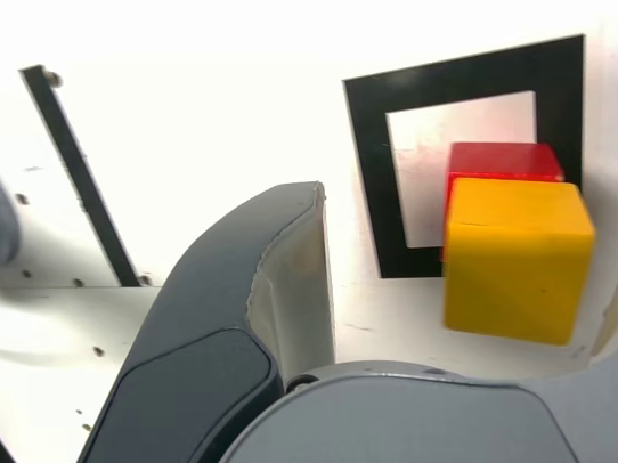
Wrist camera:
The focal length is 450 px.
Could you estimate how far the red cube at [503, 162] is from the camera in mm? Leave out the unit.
170
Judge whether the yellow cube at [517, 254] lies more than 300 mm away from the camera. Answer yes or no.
no
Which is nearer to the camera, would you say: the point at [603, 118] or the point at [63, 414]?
point at [603, 118]
